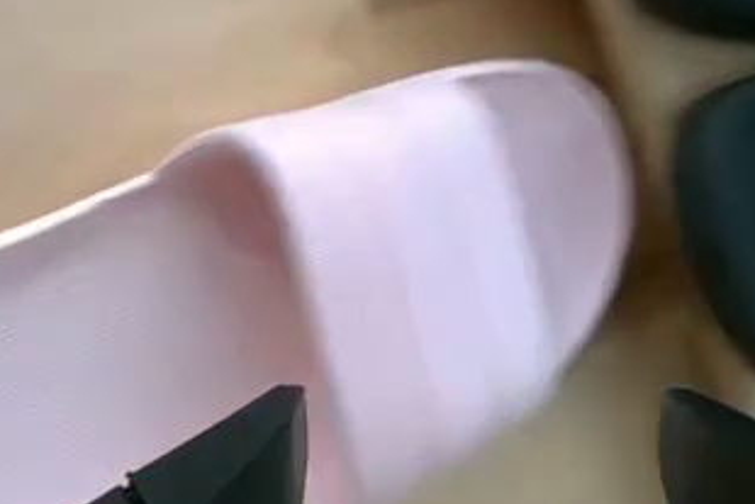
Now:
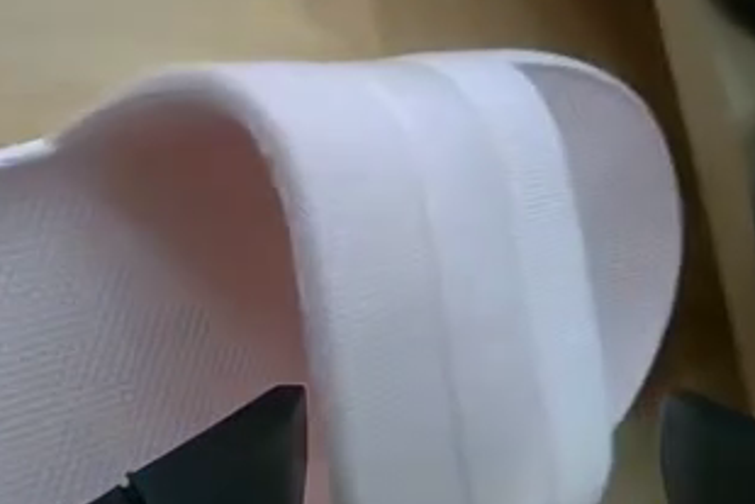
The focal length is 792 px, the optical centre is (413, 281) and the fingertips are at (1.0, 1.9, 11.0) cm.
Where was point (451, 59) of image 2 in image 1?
[413, 84]
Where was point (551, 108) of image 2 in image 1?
[491, 112]
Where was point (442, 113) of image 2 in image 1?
[394, 137]
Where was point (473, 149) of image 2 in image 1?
[418, 162]
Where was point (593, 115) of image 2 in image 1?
[535, 108]
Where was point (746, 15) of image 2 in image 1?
[665, 11]
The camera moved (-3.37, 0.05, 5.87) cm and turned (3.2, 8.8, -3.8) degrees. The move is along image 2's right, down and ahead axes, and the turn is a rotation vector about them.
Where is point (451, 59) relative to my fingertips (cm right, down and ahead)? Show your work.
Match in image 1: (413, 84)
Lens distortion: small
Corrected for the turn = (413, 84) rotated by (-3.2, -8.8, 3.8) degrees = (303, 125)
Disparity in x = 303 − 451 = -148 px
Pixels from centre = 303 − 413 = -110 px
Depth = (focal length × move right − pixels from centre × move ahead) / disparity = (792 × (-3.37) − (-110) × 5.87) / (-148) = (-2669.04 − (-645.7)) / (-148) = -2023.34 / (-148) = 13.7 cm
Right of the camera = (x − centre x) × depth / focal length = (451 − 413) × 13.7 / 792 = 0.7 cm
Down from the camera = (y − centre y) × depth / focal length = (59 − 281) × 13.7 / 792 = -3.8 cm
Offset = (right, down, depth) − fingertips = (0.7, -3.8, 13.7) − (1.0, 1.9, 11.0) = (-0.3, -5.7, 2.7) cm
Would closing now pinch that exact spot? no
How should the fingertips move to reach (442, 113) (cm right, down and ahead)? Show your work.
Match in image 1: (394, 137)
Lens distortion: small
Corrected for the turn = (394, 137) rotated by (-3.2, -8.8, 3.8) degrees = (280, 176)
Disparity in x = 280 − 442 = -162 px
Pixels from centre = 280 − 413 = -133 px
Depth = (focal length × move right − pixels from centre × move ahead) / disparity = (792 × (-3.37) − (-133) × 5.87) / (-162) = (-2669.04 − (-780.71)) / (-162) = -1888.33 / (-162) = 11.7 cm
Right of the camera = (x − centre x) × depth / focal length = (442 − 413) × 11.7 / 792 = 0.4 cm
Down from the camera = (y − centre y) × depth / focal length = (113 − 281) × 11.7 / 792 = -2.5 cm
Offset = (right, down, depth) − fingertips = (0.4, -2.5, 11.7) − (1.0, 1.9, 11.0) = (-0.6, -4.4, 0.7) cm
Would closing now pinch that exact spot? no
